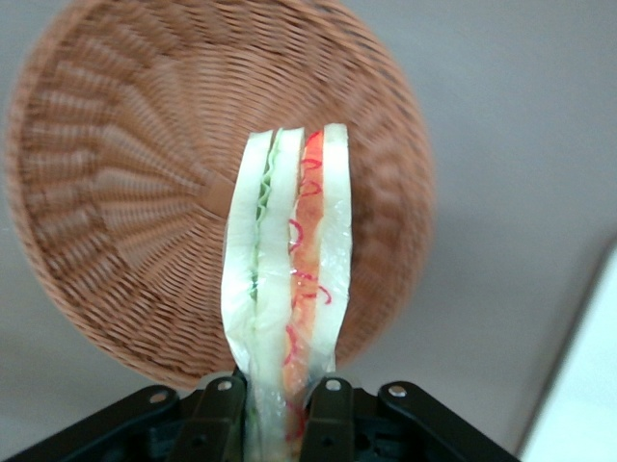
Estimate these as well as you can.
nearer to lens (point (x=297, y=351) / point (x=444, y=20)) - Point (x=297, y=351)
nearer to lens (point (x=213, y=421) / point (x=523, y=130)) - Point (x=213, y=421)
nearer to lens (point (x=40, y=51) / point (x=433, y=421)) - Point (x=433, y=421)
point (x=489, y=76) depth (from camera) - 26 centimetres
